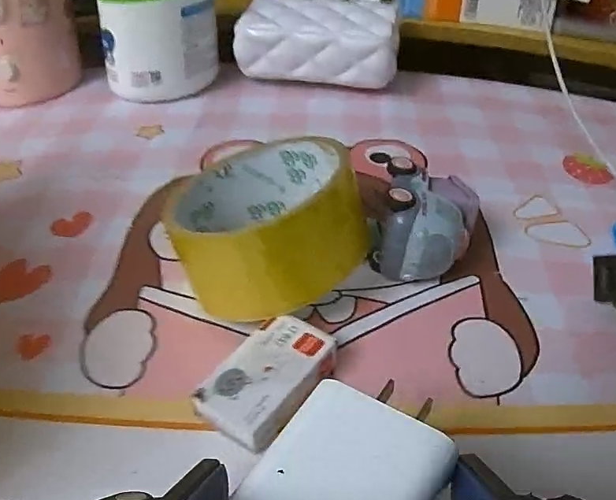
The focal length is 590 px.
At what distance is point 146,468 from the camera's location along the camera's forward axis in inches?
8.05

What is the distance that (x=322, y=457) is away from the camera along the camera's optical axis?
0.133 meters

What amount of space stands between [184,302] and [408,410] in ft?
0.380

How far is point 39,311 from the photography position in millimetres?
268

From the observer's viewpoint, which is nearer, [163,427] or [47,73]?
[163,427]

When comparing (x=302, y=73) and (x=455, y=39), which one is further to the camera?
(x=455, y=39)

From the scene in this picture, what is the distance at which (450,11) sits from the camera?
495mm

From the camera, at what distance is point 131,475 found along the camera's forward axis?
20.2 centimetres

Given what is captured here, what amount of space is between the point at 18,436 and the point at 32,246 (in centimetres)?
12.8

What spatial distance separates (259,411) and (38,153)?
285 mm

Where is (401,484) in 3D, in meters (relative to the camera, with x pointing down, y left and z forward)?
(0.053, -0.021, 0.126)

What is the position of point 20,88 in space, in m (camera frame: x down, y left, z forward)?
(-0.142, 0.242, 0.444)

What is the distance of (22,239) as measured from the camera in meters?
0.314

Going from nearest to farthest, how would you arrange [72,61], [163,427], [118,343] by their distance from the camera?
[163,427]
[118,343]
[72,61]

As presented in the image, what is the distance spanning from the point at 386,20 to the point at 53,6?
10.62 inches

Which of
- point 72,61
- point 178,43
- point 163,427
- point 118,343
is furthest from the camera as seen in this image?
point 72,61

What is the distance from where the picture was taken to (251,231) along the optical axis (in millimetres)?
228

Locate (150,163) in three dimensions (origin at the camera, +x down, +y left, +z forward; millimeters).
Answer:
(-58, 102, 372)

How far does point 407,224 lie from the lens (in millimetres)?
262

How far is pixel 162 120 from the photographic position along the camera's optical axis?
1.375 ft

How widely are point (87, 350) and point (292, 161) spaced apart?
0.439 feet

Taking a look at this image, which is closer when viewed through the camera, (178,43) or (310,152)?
(310,152)

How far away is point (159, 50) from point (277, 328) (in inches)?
10.60
